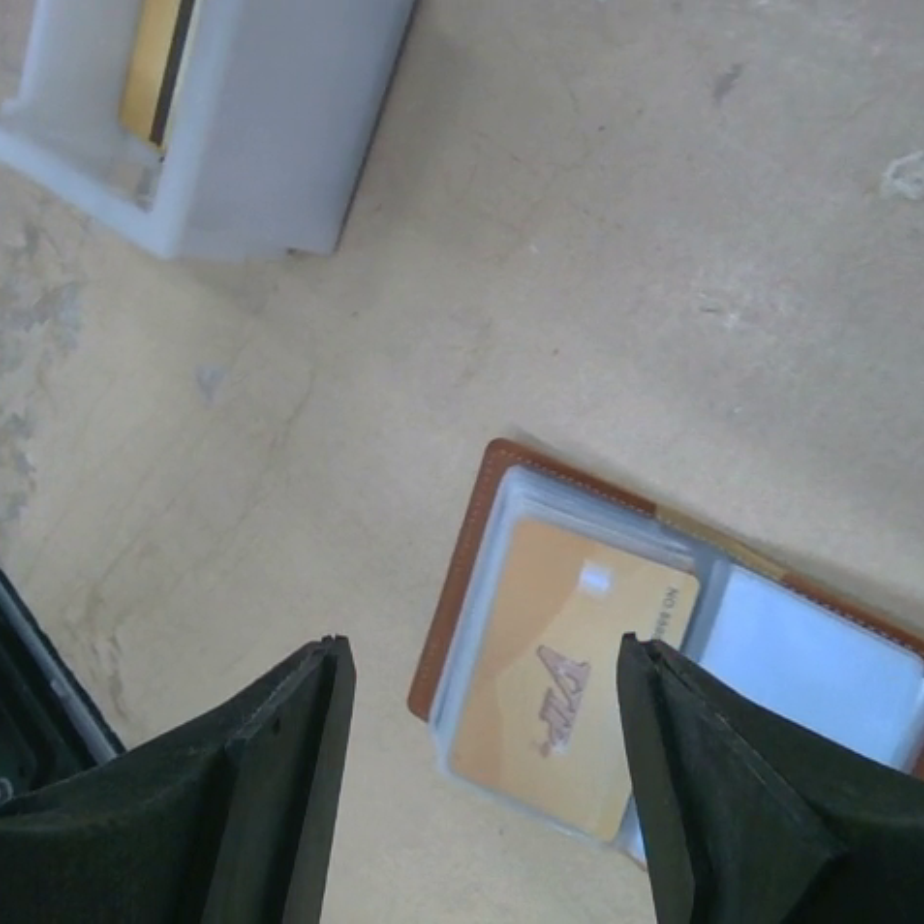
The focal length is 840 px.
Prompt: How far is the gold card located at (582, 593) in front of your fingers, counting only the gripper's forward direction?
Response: 5.5cm more.

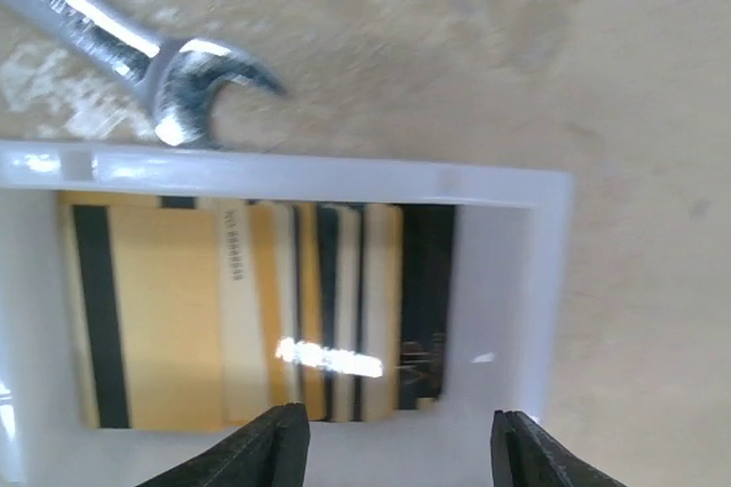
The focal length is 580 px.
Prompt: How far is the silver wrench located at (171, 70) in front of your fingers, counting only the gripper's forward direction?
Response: 11.5cm more.

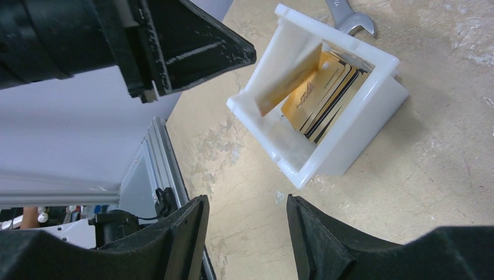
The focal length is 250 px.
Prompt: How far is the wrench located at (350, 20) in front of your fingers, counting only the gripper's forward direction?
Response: 20.3cm more.

